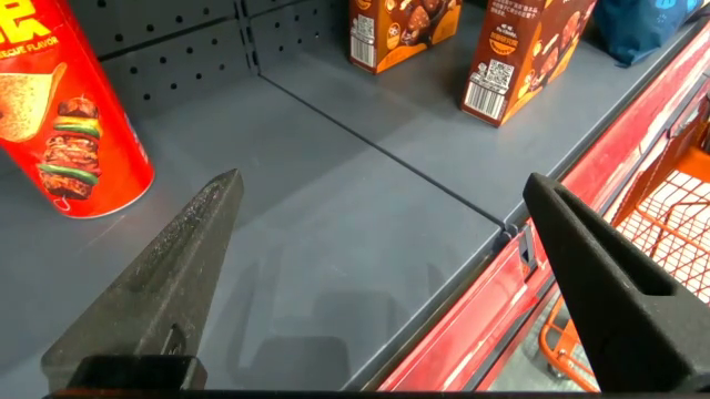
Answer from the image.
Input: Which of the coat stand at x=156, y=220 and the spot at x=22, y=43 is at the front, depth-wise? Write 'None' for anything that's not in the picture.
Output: None
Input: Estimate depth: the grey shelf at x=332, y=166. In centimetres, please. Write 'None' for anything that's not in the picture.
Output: 27.7 centimetres
